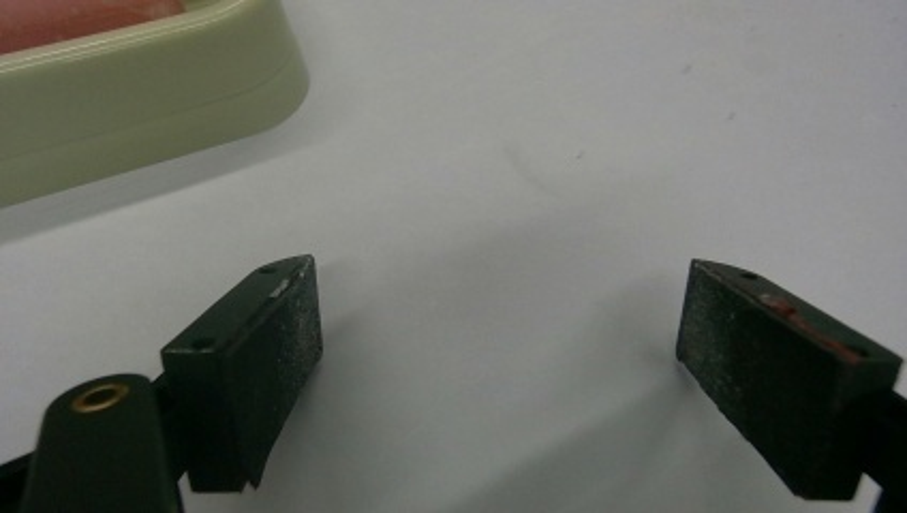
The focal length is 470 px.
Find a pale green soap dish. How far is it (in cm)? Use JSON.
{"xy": [133, 95], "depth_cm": 10.9}
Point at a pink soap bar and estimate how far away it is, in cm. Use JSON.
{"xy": [39, 22], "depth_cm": 13.4}
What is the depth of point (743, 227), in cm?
12.2
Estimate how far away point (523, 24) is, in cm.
16.0
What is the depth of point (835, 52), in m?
0.158
